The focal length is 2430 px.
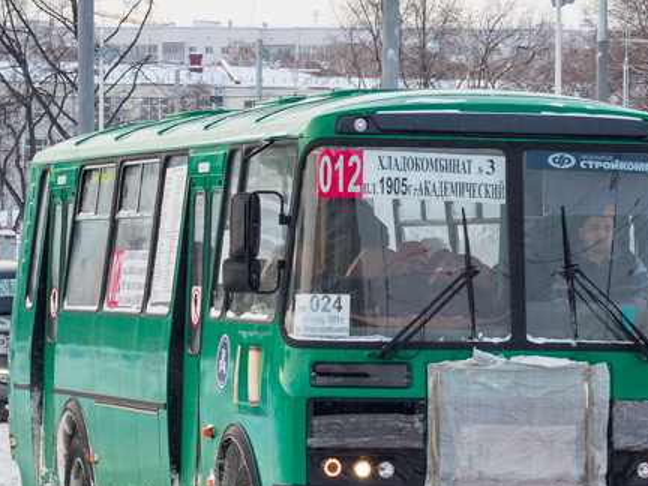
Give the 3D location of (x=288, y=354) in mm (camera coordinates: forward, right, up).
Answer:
(11415, -164, -522)

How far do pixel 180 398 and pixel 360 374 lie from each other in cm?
194

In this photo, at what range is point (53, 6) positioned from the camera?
58529 millimetres

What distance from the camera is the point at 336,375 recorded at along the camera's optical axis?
11.4 metres

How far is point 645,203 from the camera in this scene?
11894 millimetres

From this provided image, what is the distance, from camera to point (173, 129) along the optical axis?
1413cm

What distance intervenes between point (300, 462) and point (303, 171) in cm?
141

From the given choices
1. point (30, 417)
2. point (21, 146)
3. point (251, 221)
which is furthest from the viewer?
point (21, 146)

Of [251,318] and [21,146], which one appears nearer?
[251,318]

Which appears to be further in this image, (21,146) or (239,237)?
(21,146)

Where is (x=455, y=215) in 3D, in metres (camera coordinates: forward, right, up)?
(11.65, 0.63, 0.13)

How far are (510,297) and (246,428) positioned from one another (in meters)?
1.45

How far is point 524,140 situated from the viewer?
11.8 metres

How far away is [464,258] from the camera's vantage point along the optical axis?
11.6 meters

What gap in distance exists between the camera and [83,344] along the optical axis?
49.2 ft

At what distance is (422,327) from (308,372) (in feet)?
1.91

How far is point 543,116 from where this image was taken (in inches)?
467

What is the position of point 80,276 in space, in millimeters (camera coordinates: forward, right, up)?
(15264, -1518, -208)

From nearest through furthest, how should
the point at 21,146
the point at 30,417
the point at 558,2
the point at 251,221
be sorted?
the point at 251,221 < the point at 30,417 < the point at 558,2 < the point at 21,146

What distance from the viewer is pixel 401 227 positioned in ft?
38.2

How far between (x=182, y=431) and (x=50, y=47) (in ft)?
158

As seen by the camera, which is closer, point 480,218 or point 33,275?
point 480,218

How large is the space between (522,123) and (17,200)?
52.9 meters
